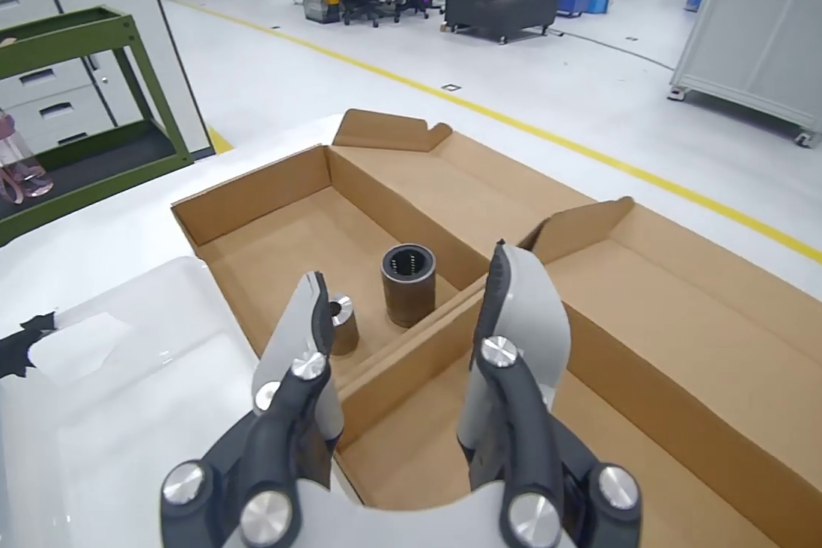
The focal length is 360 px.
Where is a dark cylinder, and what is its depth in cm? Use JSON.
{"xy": [407, 284], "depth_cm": 32.1}
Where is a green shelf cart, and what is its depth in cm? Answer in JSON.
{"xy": [99, 165], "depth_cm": 98.0}
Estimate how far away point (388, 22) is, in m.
3.84
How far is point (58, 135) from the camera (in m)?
1.49
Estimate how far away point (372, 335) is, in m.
0.36
